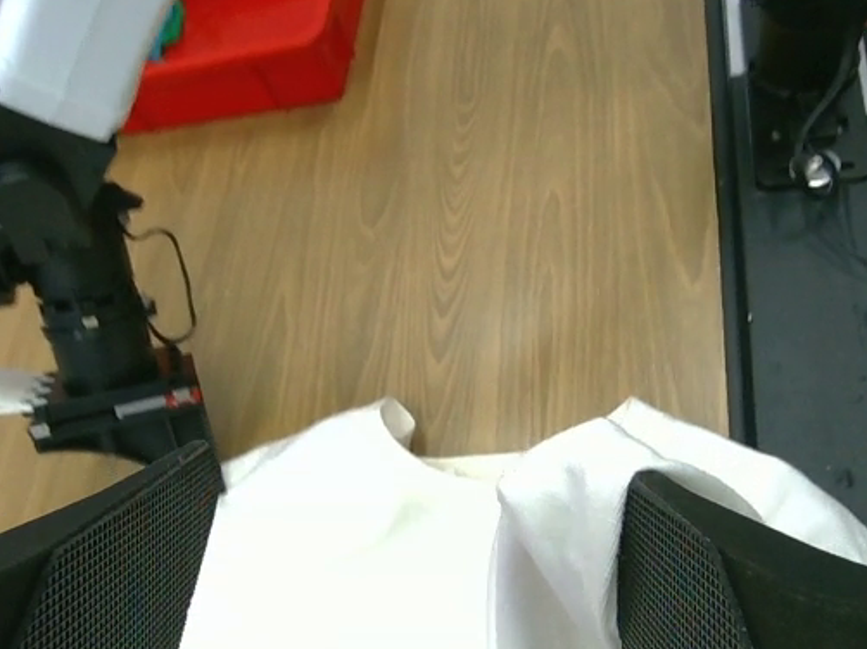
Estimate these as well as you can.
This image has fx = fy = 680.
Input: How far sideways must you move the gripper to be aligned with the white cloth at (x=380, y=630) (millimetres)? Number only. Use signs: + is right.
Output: -21
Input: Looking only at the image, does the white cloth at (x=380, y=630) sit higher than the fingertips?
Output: no
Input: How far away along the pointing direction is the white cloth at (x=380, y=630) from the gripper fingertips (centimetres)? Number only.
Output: 5.9
